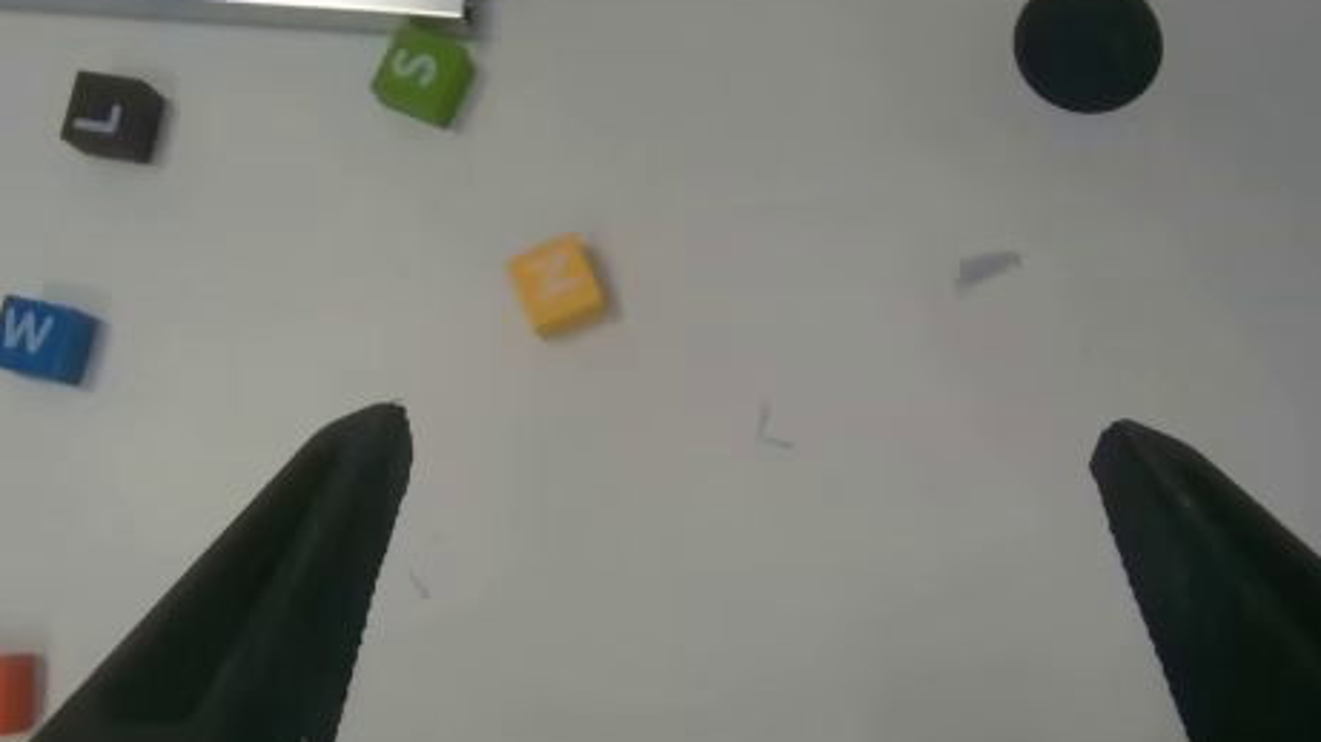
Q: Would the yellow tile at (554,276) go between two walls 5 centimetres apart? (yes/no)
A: yes
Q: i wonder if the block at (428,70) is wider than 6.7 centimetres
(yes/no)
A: no
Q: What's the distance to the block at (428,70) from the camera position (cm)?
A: 36.2 centimetres
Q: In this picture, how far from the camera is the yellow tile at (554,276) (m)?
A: 0.352 metres
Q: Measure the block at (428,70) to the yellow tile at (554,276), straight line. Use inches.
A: 3.9 inches
